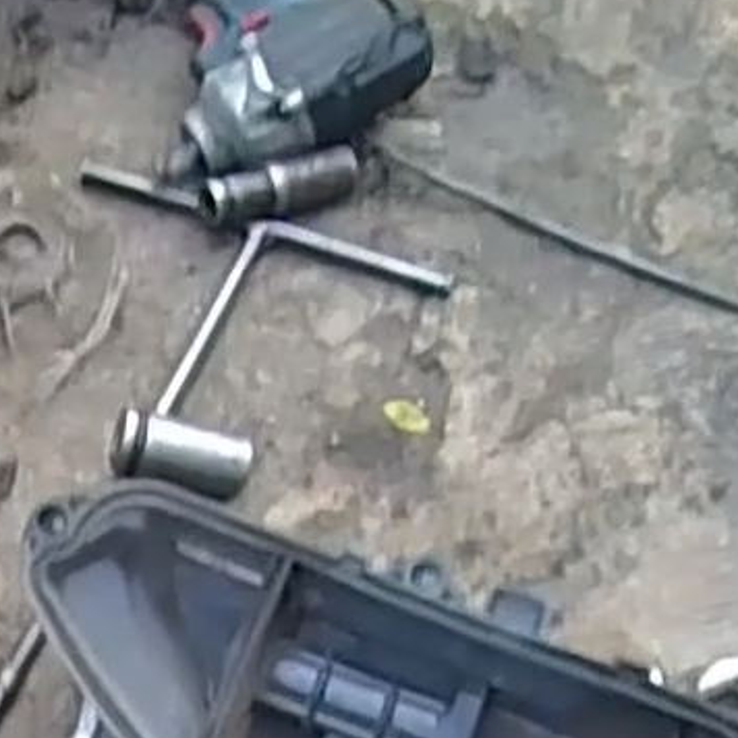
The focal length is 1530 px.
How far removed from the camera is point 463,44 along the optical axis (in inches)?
32.89

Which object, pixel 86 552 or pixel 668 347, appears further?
pixel 668 347

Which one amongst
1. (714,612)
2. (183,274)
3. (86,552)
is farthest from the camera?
(183,274)

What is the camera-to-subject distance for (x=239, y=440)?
0.678m

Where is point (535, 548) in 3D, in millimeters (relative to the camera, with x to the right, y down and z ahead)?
(74, 80, 682)

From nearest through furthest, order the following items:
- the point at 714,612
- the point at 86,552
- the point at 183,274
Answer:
the point at 86,552 < the point at 714,612 < the point at 183,274

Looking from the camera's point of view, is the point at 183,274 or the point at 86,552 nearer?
the point at 86,552

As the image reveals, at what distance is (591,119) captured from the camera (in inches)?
31.87

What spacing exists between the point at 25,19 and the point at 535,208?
0.963 feet

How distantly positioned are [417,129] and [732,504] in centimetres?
25.9

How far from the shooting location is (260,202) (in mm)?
740

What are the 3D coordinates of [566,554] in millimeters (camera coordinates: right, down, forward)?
(88, 83, 683)

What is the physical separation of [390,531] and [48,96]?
0.303 m

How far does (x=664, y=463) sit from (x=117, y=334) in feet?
0.861

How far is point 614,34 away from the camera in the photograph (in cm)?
83.5

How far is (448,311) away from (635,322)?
0.090 metres

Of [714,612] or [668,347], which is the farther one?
[668,347]

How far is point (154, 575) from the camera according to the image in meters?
0.622

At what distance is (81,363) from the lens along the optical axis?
716 millimetres

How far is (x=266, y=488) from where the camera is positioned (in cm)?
68.8

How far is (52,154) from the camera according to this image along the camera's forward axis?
2.531ft

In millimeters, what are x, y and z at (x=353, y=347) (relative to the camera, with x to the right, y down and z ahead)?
(-8, -10, 726)

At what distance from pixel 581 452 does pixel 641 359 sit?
2.36 inches
